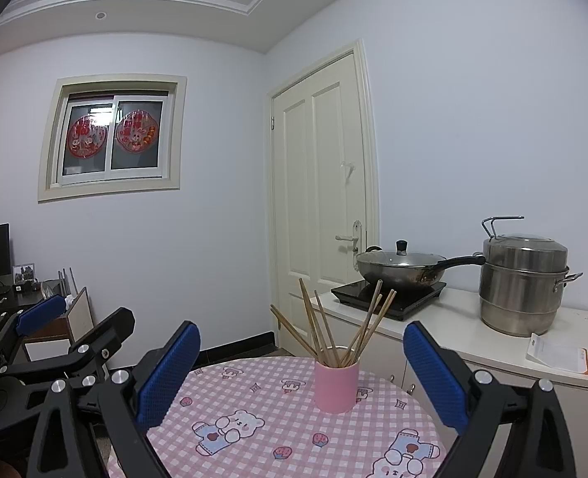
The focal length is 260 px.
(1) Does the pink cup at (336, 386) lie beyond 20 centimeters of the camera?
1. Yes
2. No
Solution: 1
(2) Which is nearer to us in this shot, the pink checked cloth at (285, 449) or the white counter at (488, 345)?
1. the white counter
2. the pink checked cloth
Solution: 2
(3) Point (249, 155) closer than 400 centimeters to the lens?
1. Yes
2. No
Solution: 1
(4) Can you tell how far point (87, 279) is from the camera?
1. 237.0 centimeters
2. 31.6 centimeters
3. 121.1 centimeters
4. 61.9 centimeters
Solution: 3
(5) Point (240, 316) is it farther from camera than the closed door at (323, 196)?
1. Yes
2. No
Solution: 1
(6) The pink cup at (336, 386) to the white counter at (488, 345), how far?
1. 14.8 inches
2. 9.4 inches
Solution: 1
